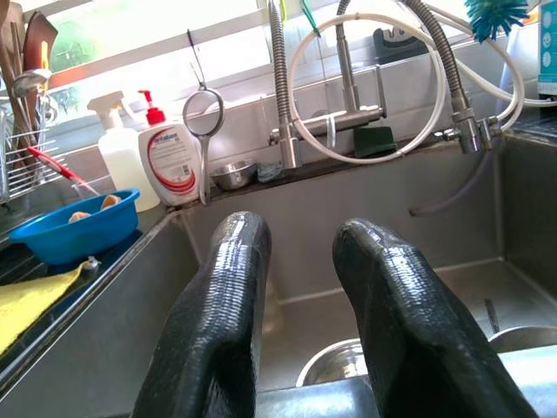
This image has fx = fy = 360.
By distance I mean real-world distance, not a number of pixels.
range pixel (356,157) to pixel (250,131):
17.9 centimetres.
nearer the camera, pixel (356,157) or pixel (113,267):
Pixel (113,267).
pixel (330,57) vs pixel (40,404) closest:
Pixel (40,404).
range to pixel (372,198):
56.0 centimetres.
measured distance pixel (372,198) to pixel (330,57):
22.8 centimetres.
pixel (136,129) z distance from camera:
57.1 centimetres.
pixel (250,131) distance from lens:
58.3 centimetres.
